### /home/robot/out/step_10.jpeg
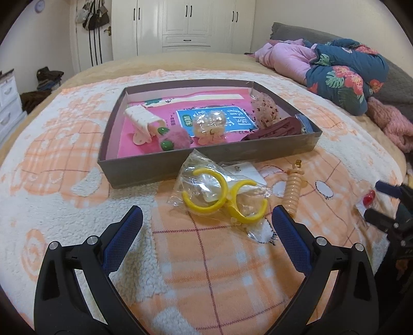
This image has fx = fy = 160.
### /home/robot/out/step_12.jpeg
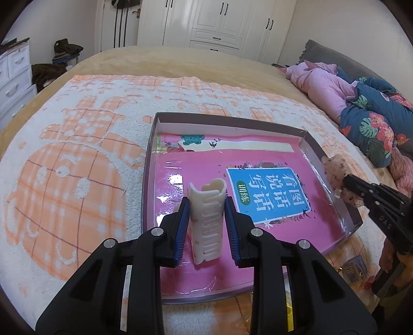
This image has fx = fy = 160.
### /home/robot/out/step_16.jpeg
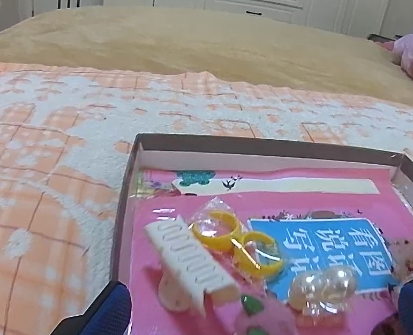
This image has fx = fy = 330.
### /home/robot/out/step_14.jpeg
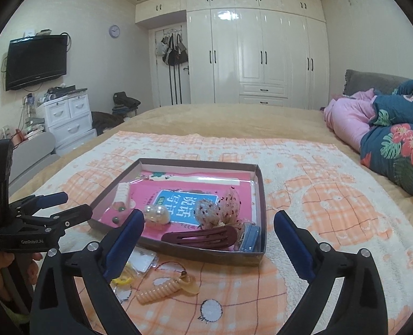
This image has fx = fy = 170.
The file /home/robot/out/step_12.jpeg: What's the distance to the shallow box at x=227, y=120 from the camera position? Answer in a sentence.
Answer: The depth is 24.7 cm.
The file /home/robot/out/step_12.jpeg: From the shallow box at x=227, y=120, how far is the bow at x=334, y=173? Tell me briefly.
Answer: About 18.6 cm, straight-line.
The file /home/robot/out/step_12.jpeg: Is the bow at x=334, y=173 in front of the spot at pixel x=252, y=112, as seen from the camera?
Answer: yes
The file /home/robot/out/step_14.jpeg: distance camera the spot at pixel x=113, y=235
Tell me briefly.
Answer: About 7.6 cm from the camera.
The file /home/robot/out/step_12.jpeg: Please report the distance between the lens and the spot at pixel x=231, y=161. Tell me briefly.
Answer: Depth: 22.8 cm.
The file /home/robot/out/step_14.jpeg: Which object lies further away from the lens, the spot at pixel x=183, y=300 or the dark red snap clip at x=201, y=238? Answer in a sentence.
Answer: The dark red snap clip at x=201, y=238 is the more distant one.
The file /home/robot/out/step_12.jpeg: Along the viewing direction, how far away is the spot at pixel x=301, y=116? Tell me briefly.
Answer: Roughly 44.5 cm from the viewpoint.
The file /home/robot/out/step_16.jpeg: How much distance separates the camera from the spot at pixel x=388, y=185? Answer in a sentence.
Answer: That's 34.3 cm.
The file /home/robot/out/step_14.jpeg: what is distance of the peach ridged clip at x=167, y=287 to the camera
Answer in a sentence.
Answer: I'd estimate 15.4 cm.
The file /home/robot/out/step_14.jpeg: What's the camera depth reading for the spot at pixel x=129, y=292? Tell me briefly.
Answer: Depth: 15.1 cm.
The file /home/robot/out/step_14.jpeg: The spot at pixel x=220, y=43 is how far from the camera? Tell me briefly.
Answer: Around 205.8 cm.
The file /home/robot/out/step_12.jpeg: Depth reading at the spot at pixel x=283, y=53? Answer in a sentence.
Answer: The spot at pixel x=283, y=53 sits about 203.0 cm away.
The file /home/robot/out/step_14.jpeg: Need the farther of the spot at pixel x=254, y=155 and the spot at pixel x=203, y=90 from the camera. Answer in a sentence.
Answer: My answer is the spot at pixel x=203, y=90.
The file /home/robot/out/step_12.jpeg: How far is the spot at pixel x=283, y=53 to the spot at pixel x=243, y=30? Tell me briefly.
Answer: Around 82.3 cm, point to point.
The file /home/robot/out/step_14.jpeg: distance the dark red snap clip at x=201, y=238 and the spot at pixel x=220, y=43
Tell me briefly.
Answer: Close to 273.6 cm.
